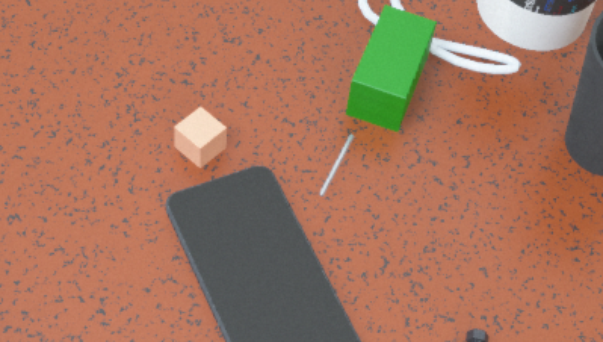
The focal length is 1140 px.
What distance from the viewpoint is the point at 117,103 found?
79.9 centimetres

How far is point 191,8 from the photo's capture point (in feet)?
2.798

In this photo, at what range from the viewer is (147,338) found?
0.703 meters

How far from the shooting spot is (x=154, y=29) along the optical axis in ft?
2.752

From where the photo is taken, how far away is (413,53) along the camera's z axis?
79.2 cm

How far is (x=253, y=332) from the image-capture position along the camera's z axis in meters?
0.701

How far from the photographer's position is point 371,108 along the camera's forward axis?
0.792 metres
